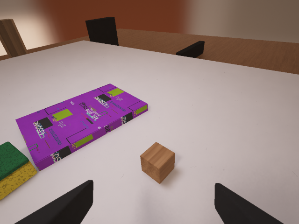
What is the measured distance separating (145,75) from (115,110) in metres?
0.20

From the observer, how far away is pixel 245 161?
0.23 meters

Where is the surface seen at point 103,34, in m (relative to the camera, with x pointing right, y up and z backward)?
(-0.657, 1.100, -2.375)

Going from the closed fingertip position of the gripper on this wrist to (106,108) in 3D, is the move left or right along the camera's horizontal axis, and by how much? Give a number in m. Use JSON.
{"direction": "left", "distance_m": 0.085}

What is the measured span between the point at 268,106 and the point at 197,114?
141 millimetres

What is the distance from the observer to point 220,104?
1.118 ft

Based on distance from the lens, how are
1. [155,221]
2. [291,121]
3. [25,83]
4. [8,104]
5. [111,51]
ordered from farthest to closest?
1. [111,51]
2. [25,83]
3. [8,104]
4. [291,121]
5. [155,221]

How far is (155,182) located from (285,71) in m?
2.68

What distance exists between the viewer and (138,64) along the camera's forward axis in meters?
0.57

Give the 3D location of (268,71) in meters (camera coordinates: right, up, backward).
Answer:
(0.328, 0.113, -0.465)

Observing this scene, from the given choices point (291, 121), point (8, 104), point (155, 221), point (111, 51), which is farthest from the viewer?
point (111, 51)

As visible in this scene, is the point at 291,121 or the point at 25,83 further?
the point at 25,83

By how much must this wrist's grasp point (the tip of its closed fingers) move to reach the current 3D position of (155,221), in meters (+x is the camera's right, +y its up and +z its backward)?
(0.003, -0.055, -0.056)

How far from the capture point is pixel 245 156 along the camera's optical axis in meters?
0.23

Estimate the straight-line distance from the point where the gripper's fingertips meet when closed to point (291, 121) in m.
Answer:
0.30

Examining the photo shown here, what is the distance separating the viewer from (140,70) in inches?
20.32

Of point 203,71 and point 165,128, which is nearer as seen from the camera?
point 165,128

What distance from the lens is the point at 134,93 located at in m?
0.40

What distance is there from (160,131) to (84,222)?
160 millimetres

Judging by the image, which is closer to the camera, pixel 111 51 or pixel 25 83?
pixel 25 83

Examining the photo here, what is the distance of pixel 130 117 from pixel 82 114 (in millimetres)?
89

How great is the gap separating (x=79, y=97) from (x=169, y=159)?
25.1cm

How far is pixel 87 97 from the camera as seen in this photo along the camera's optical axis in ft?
1.18

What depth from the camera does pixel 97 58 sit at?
647 mm

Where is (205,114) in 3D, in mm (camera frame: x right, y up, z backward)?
(105, -5, -316)

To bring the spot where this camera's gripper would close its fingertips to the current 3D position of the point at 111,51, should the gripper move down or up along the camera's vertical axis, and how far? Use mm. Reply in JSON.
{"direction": "up", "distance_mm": 317}

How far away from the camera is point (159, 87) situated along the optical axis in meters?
0.42
